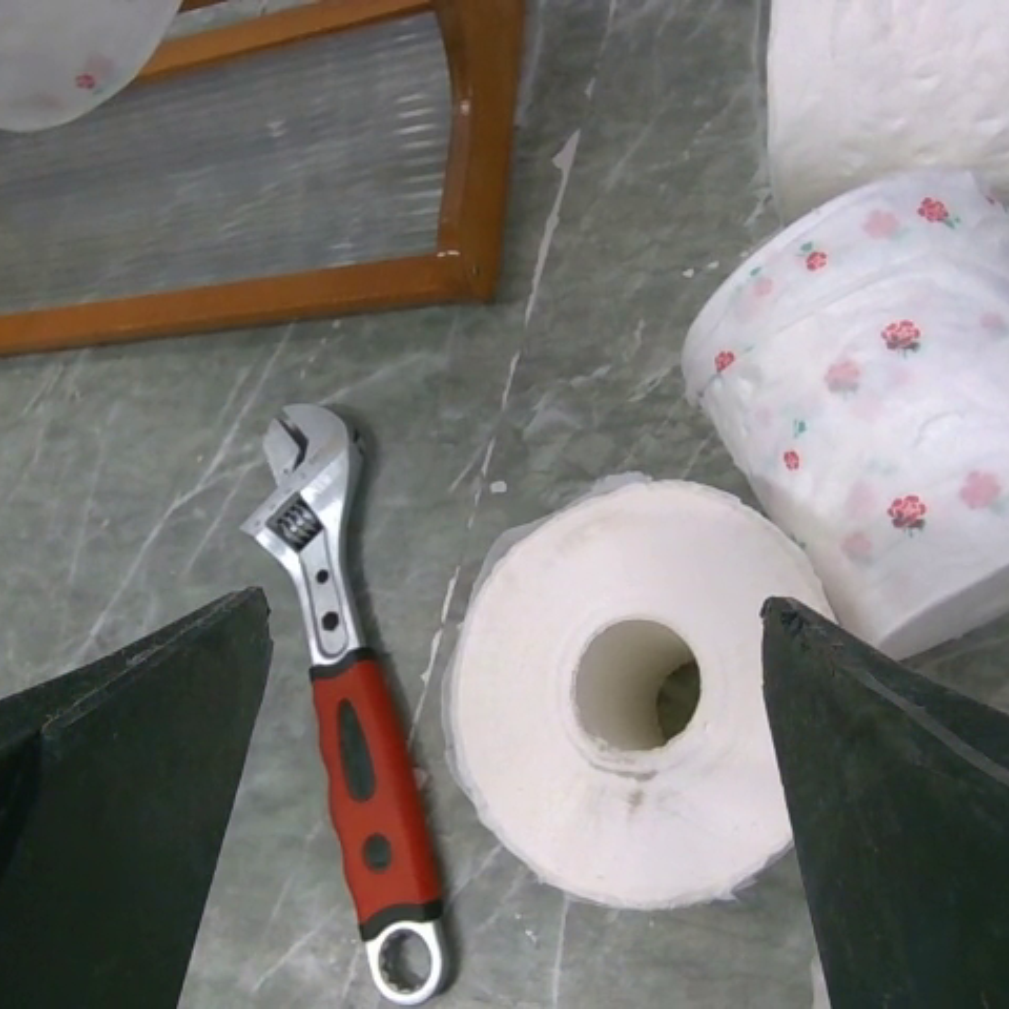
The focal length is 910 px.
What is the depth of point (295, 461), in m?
0.41
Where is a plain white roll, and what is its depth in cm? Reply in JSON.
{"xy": [646, 825], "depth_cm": 23.5}
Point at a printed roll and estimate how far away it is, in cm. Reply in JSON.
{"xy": [961, 452], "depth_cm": 23.2}
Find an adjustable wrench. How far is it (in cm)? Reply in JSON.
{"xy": [312, 452], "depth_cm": 41.2}
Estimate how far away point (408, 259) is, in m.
0.41
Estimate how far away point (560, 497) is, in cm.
38.1
